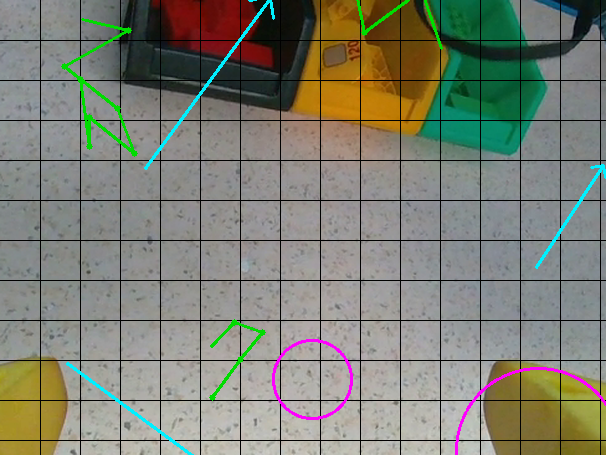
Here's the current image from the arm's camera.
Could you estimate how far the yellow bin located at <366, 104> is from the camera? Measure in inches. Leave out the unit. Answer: 14.9
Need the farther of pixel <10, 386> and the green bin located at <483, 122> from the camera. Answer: green bin located at <483, 122>
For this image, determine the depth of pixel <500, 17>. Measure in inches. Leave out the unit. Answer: 19.0
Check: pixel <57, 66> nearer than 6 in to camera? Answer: no
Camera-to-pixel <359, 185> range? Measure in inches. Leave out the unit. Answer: 15.7
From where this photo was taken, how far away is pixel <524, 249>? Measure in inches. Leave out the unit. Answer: 18.5
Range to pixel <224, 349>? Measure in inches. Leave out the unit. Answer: 11.5
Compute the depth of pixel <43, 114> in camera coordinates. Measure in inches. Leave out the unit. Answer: 11.4
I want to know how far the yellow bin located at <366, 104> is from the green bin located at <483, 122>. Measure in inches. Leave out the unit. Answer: 5.0
